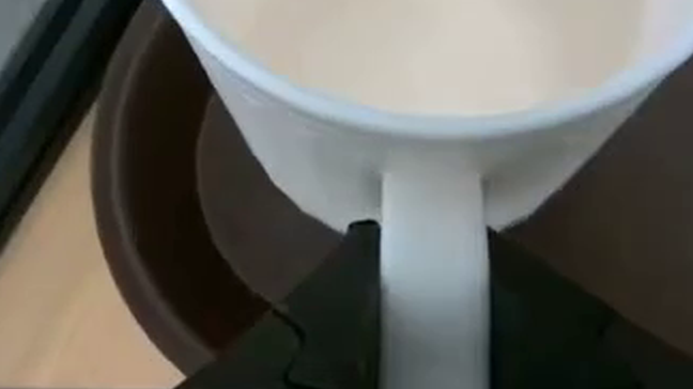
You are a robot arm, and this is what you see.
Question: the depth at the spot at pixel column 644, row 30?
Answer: 11.1 centimeters

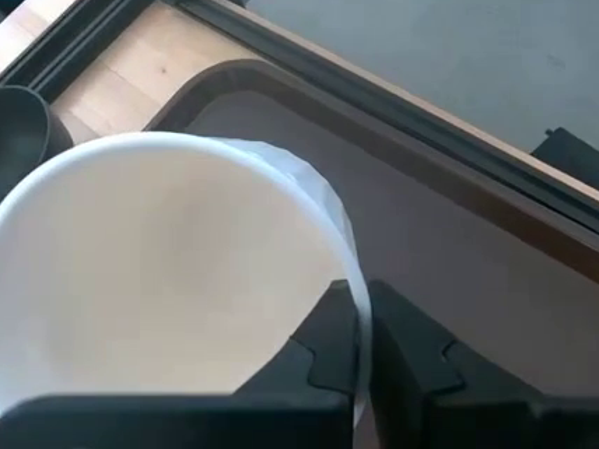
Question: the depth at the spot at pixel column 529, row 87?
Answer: 122.2 centimeters

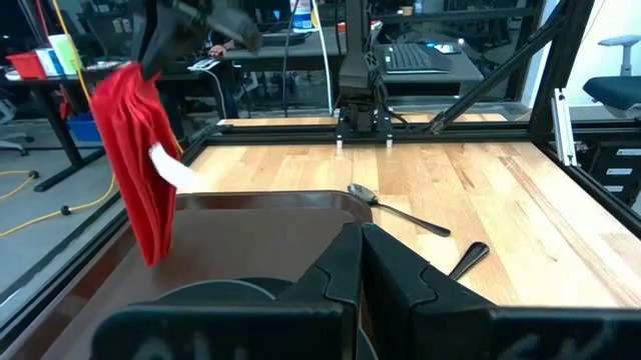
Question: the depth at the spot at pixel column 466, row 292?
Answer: 6.2 centimeters

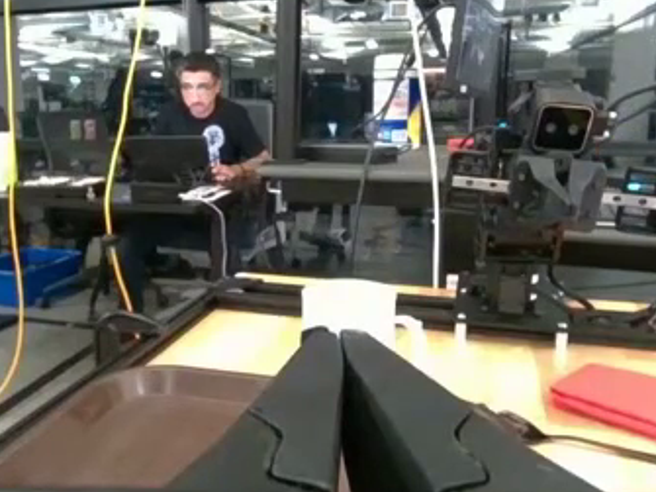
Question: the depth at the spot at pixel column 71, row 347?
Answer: 282.9 centimeters

